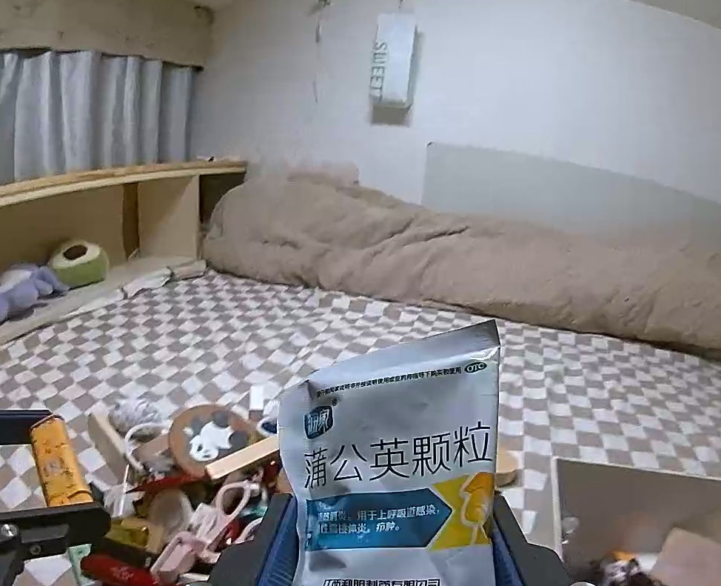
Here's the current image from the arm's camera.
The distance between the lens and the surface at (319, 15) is 133.3 cm.
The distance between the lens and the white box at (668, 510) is 29.7 cm.
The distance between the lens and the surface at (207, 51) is 149.5 cm.
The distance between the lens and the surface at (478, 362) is 11.8 cm.
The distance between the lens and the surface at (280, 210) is 121.3 cm.
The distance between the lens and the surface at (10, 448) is 43.1 cm.
